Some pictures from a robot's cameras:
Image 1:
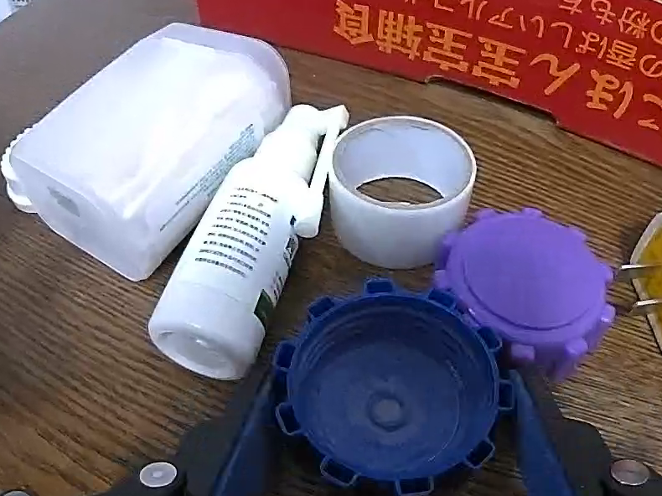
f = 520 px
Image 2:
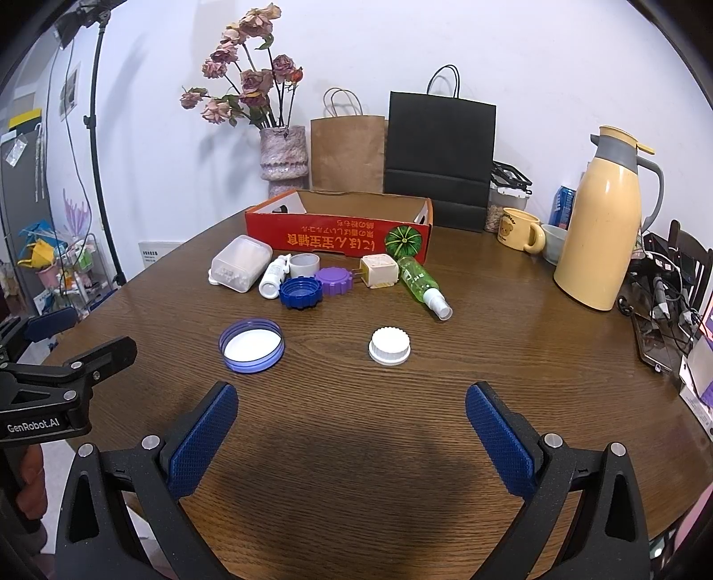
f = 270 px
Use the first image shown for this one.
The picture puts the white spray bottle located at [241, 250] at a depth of 12cm.
